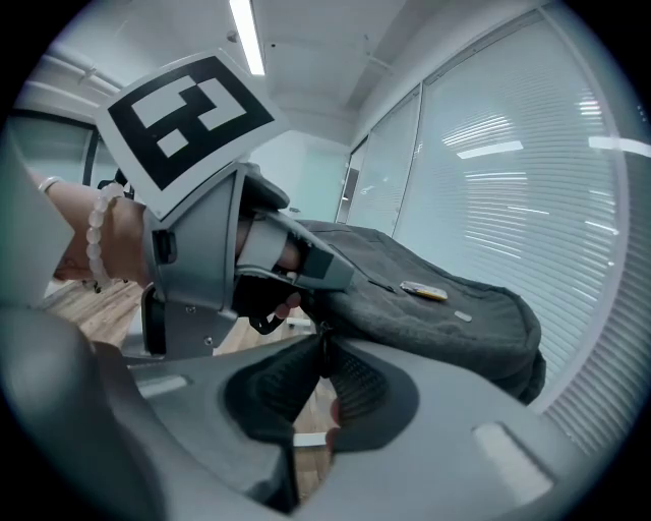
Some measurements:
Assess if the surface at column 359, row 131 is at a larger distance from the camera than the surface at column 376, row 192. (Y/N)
Y.
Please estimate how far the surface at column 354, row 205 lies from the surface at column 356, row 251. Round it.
A string stretched from the surface at column 354, row 205 to the surface at column 356, row 251 would measure 1.9 metres.
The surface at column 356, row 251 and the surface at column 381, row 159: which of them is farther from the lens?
Of the surface at column 356, row 251 and the surface at column 381, row 159, the more remote from the camera is the surface at column 381, row 159.
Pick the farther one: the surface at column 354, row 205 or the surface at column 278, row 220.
Of the surface at column 354, row 205 and the surface at column 278, row 220, the one sitting further away is the surface at column 354, row 205.
